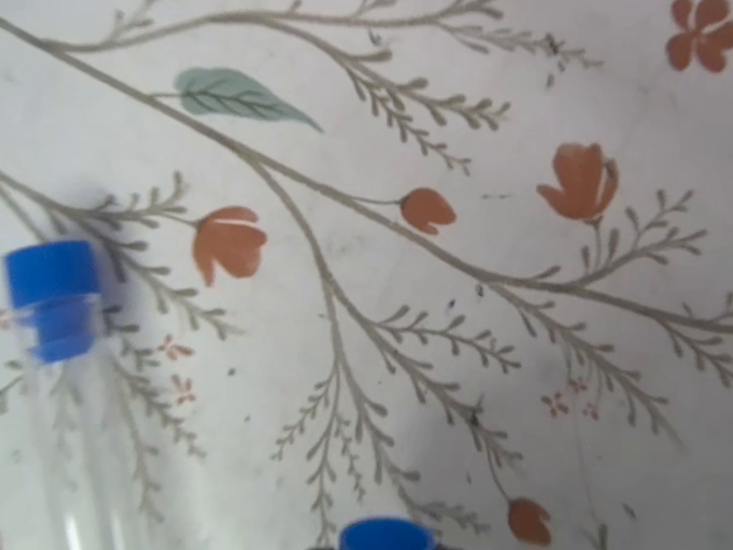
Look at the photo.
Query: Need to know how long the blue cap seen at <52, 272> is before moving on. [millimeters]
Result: 21
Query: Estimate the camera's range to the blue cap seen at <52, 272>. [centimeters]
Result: 11.2
